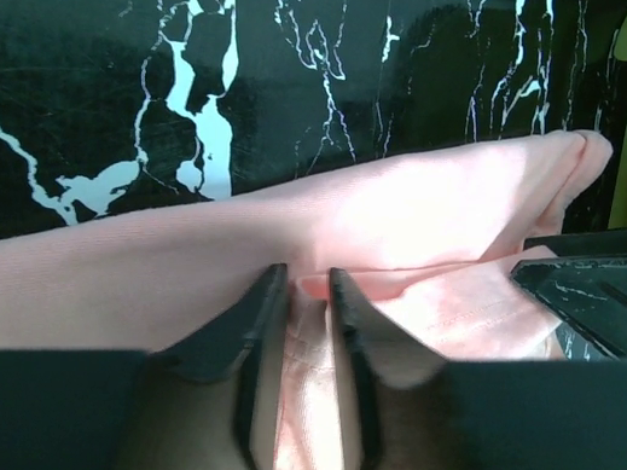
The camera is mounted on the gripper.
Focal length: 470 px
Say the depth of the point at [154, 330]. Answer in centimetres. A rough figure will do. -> 12 centimetres
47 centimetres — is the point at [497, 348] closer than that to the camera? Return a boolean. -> True
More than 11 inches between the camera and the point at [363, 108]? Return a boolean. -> False
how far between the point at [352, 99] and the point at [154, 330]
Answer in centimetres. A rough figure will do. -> 10 centimetres
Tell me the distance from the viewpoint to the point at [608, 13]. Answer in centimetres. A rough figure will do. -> 30 centimetres
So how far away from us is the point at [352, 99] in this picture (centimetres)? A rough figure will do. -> 16 centimetres
